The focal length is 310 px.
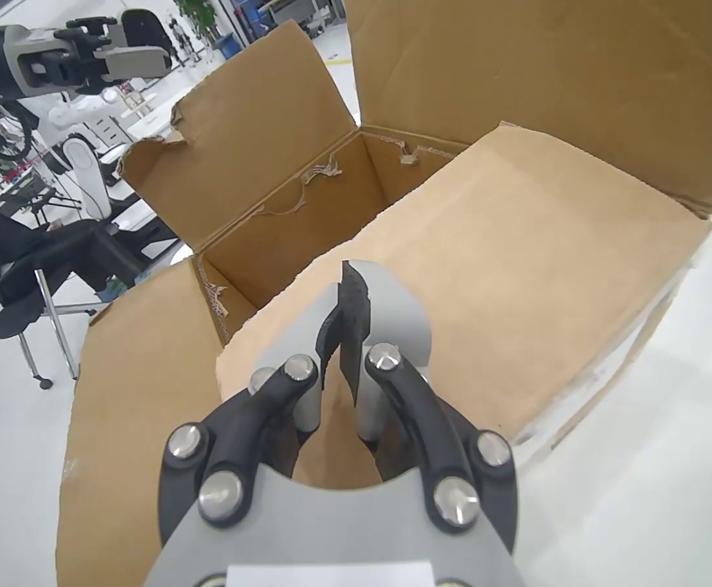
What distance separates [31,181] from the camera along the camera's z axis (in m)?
3.10

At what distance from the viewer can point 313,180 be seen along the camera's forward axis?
0.34m

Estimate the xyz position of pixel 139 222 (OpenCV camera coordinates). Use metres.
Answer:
(-1.297, -0.417, 1.758)

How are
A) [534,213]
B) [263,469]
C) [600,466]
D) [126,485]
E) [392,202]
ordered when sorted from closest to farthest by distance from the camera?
[263,469], [534,213], [126,485], [600,466], [392,202]

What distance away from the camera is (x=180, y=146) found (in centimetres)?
27.9

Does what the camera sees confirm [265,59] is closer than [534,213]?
No

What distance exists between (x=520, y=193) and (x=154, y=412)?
0.24m

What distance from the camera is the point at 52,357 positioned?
72.06 inches

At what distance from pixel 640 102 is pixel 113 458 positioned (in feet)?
1.11

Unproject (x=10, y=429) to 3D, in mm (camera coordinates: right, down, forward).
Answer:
(-1959, 774, 1555)

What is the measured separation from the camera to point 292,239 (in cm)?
36.3

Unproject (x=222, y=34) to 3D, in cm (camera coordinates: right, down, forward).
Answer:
(-227.1, -435.8, 486.4)

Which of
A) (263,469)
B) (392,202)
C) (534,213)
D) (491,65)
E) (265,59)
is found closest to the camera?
(263,469)

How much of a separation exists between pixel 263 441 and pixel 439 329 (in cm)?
8.2

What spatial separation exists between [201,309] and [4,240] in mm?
1673

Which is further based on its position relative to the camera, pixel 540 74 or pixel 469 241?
pixel 540 74

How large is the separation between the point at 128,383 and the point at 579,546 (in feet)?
1.09

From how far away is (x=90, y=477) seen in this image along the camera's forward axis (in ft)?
0.56

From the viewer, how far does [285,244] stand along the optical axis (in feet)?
1.19

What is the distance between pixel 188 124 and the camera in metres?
0.28

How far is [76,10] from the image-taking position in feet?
14.35

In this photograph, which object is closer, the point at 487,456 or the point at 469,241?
the point at 487,456

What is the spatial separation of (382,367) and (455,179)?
0.14 meters
